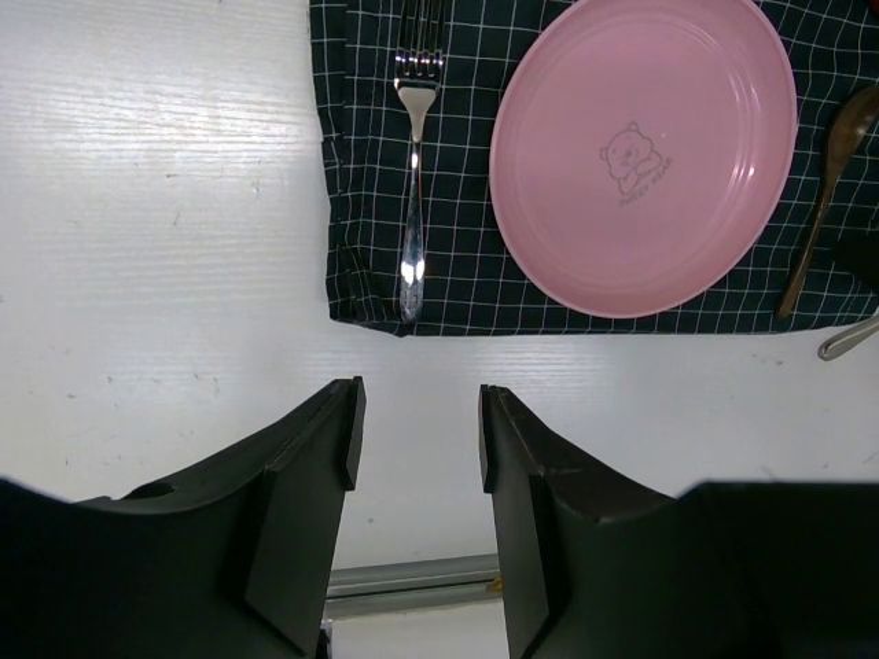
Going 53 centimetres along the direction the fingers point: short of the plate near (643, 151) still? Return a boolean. false
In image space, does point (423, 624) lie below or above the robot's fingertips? Point (423, 624) appears below the robot's fingertips in the photo.
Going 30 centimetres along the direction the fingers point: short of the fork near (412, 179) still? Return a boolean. false
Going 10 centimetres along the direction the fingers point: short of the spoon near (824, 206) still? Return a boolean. true
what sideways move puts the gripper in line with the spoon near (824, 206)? 0.275 metres to the right, more or less.
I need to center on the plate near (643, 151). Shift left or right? The answer is right.
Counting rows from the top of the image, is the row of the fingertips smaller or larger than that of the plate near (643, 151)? The row number is larger for the fingertips.
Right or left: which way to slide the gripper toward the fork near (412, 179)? Hmm, left.
